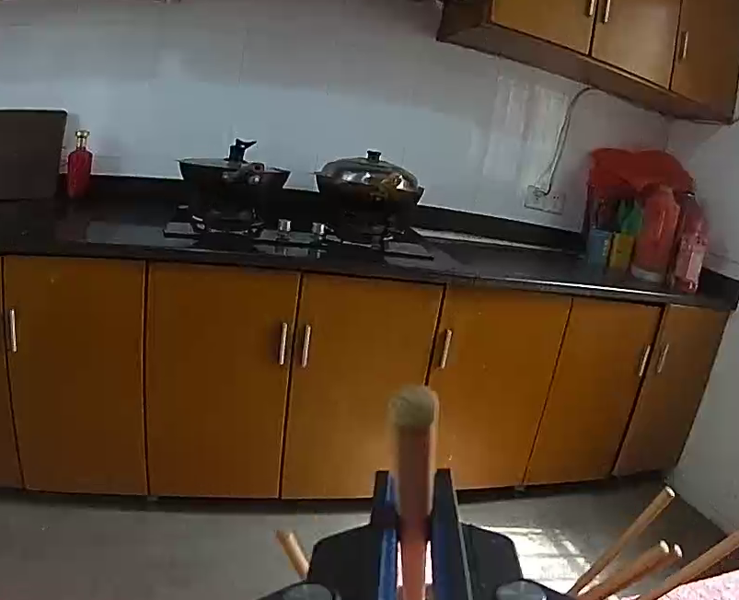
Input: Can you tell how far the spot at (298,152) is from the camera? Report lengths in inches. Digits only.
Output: 71.8
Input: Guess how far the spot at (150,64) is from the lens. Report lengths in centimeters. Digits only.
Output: 162.4
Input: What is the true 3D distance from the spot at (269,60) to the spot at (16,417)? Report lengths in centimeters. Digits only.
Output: 131.0
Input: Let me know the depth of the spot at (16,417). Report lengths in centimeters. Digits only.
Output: 126.1
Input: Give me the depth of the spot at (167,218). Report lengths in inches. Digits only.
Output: 59.7
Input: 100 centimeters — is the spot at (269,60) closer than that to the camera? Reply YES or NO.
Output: NO
